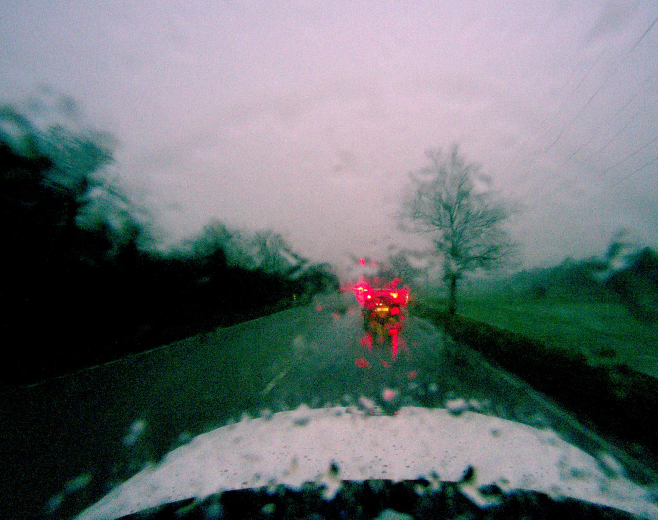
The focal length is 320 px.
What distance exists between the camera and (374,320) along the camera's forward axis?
532 inches

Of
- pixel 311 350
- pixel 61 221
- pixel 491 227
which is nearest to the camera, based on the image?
pixel 311 350

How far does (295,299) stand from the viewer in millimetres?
27380

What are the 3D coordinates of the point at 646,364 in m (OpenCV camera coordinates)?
(17.84, 5.75, 15.55)

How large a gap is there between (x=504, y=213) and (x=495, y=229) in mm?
2063

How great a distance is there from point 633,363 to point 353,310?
16.5 metres

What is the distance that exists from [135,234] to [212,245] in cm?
829

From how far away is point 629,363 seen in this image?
52.2 feet

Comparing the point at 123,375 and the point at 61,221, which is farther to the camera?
the point at 61,221

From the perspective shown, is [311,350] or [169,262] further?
[169,262]

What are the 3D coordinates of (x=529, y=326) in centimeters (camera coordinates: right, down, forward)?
(2176, 704, 3180)

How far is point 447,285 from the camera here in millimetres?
25711

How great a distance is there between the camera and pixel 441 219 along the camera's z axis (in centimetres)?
2734

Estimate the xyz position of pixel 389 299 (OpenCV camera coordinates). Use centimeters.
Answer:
(266, 171, 1361)

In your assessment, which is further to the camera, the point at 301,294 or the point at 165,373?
the point at 301,294

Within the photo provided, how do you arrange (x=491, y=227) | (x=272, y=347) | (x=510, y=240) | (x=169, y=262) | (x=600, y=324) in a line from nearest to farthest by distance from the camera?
(x=272, y=347), (x=169, y=262), (x=491, y=227), (x=510, y=240), (x=600, y=324)

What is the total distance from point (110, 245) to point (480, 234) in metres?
21.7

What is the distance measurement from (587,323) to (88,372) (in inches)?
1778

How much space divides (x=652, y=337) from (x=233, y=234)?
36.7 m

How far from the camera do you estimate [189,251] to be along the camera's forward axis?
76.8 feet

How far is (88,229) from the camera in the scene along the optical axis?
14992 mm

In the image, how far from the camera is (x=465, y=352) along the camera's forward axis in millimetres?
6921

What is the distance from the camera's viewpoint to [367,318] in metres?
13.6
